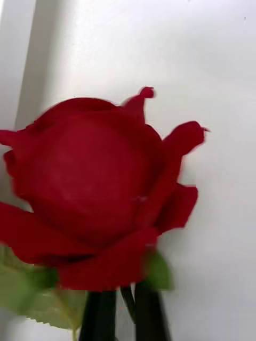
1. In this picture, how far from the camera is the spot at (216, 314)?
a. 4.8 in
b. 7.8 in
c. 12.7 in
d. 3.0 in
a. 4.8 in
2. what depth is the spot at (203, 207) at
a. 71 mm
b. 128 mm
b. 128 mm
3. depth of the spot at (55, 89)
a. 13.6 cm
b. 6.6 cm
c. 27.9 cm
a. 13.6 cm
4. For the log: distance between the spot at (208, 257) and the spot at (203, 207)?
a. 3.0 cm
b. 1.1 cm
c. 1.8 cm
a. 3.0 cm
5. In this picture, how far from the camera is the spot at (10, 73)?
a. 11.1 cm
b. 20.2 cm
a. 11.1 cm
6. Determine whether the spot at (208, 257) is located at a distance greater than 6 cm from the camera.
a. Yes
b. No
a. Yes
